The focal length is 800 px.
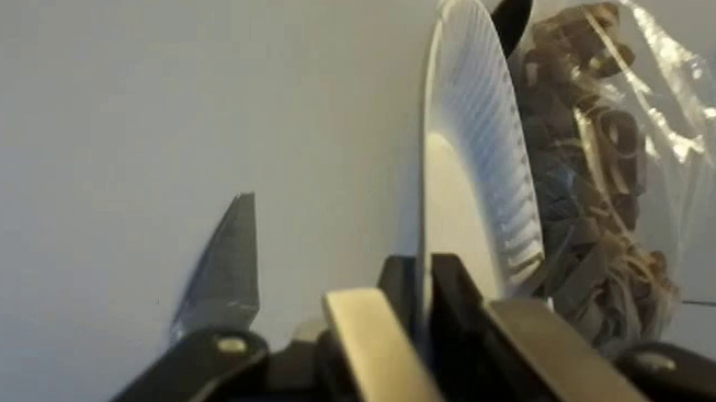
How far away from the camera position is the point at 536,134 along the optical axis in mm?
454

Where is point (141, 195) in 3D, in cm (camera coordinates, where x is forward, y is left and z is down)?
(25.4, 7.0, -0.2)

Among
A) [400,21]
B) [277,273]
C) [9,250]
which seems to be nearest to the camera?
[9,250]

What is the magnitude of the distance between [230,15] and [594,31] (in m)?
0.25

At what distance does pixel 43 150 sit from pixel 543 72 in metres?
0.32

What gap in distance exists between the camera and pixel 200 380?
4.25 inches

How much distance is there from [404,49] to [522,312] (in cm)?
28.1

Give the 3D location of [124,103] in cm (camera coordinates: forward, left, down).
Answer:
(24.6, 7.3, -3.1)

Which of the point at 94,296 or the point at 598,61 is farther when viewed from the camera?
the point at 598,61

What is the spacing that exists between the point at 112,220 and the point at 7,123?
0.05 m

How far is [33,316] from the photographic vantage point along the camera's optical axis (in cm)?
22.1

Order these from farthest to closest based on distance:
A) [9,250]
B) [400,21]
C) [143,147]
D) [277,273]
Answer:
1. [400,21]
2. [277,273]
3. [143,147]
4. [9,250]

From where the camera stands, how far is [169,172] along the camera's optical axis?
0.867ft

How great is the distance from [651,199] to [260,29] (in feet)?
0.82

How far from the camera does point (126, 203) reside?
0.25 m

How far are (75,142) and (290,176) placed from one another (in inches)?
4.22

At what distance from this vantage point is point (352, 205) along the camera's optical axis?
363mm

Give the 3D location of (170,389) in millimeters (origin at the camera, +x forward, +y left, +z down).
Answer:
(106, 25, 25)

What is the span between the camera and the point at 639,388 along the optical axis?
0.368ft

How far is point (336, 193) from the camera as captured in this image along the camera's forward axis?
35.0 cm

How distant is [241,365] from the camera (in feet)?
0.37

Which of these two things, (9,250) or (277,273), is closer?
(9,250)

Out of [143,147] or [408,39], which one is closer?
[143,147]
